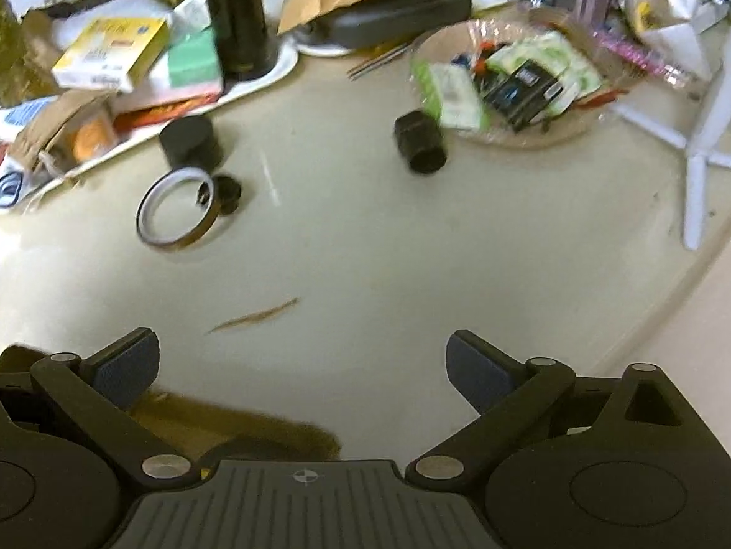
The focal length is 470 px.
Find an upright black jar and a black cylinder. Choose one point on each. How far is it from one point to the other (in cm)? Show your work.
Upright black jar: at (189, 144), depth ≈ 43.1 cm
Black cylinder: at (421, 142), depth ≈ 39.9 cm
Difference in the image plane ≈ 21.2 cm
Depth difference = 43.1 - 39.9 = 3.2 cm
Total distance = √(difference in the image plane² + depth difference²) = √(21.2² + 3.2²) = 21.4 cm
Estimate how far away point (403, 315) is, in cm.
33.8
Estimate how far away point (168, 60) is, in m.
0.494
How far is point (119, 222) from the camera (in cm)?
43.4
